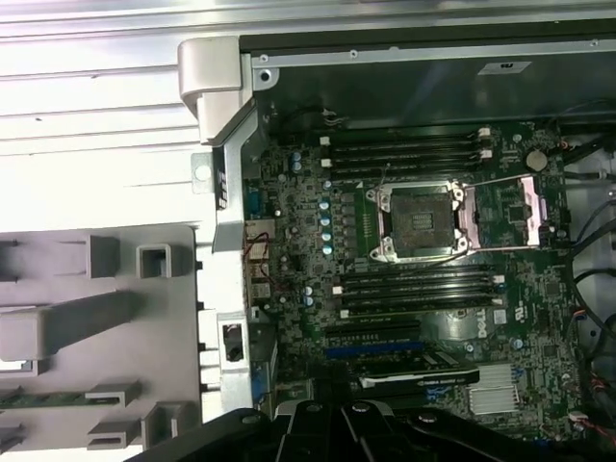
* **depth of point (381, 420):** 10.7 centimetres.
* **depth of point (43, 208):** 37.1 centimetres.
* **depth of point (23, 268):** 36.3 centimetres.
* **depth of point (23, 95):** 37.6 centimetres.
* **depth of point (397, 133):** 36.2 centimetres.
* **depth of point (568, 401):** 35.8 centimetres.
